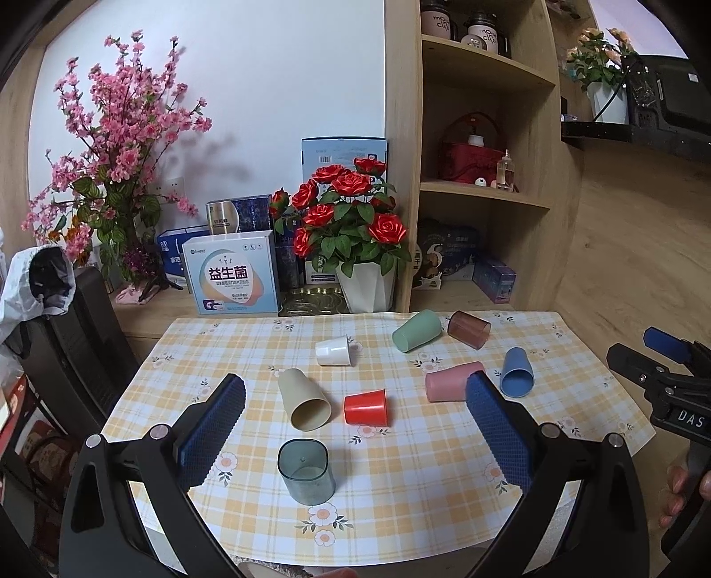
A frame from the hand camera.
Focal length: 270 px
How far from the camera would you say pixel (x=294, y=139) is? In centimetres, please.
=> 81.2
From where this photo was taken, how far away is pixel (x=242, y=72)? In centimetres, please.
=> 66.8
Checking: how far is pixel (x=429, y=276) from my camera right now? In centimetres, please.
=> 90.1
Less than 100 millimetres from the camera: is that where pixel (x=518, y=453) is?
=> yes
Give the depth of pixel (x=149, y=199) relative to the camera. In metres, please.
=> 0.749
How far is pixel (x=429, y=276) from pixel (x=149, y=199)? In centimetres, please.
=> 105.4
